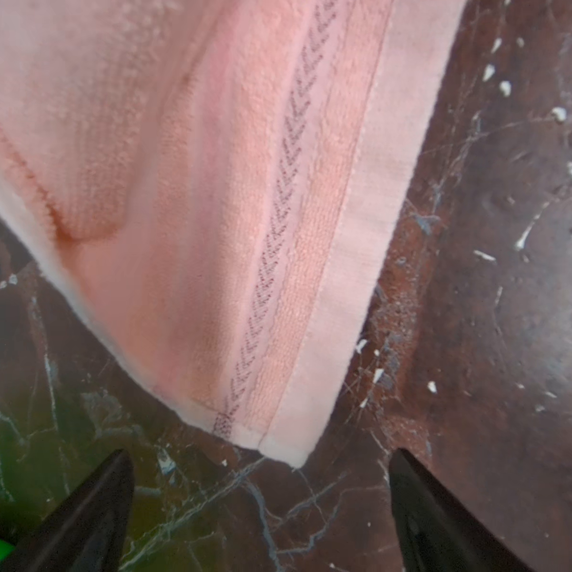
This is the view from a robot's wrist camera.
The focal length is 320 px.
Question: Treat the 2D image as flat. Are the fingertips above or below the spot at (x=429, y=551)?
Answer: Above.

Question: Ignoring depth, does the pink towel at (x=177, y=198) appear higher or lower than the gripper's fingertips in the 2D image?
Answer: Higher.

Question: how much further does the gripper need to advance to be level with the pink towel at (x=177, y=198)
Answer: Roughly 5.9 cm.

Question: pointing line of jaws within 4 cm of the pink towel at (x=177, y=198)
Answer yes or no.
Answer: No.

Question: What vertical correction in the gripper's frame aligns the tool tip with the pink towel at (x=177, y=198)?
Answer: Up by 6.1 cm.

